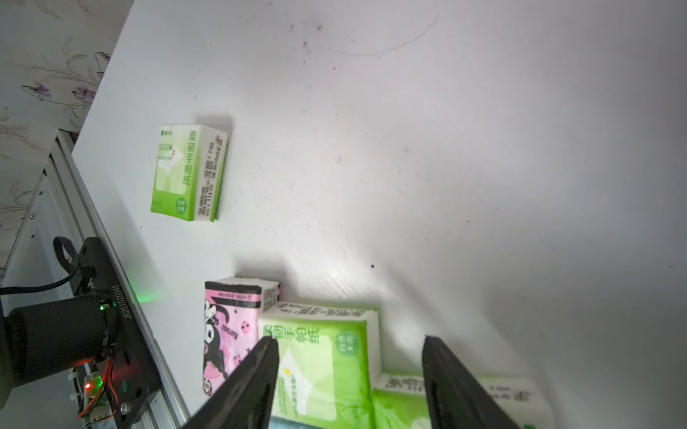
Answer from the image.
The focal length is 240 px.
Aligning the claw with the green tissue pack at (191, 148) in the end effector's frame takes 4.6 inches to the left and 1.9 inches up.
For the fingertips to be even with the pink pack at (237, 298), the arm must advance 2.1 inches.
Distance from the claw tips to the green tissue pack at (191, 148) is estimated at 6.9 inches.
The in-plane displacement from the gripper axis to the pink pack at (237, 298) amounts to 2.7 inches to the left and 1.1 inches down.
